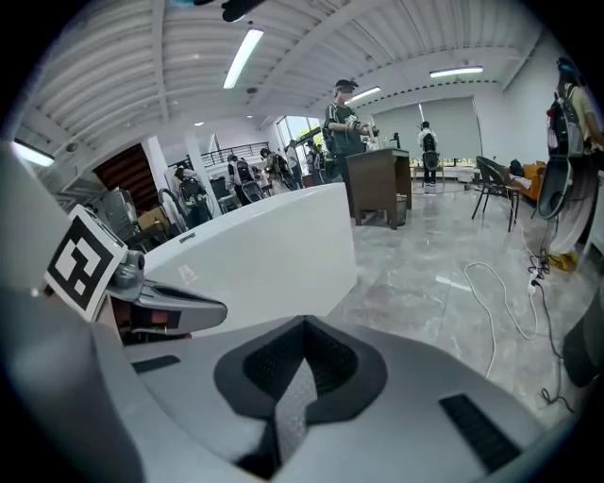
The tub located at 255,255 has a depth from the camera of 39 centimetres.
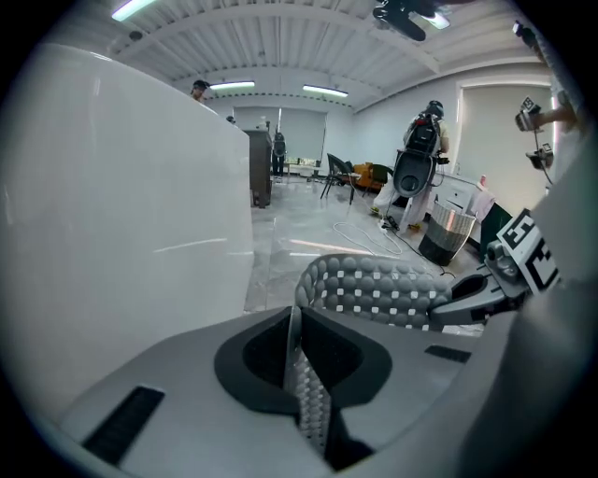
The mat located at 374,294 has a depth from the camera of 16 centimetres.
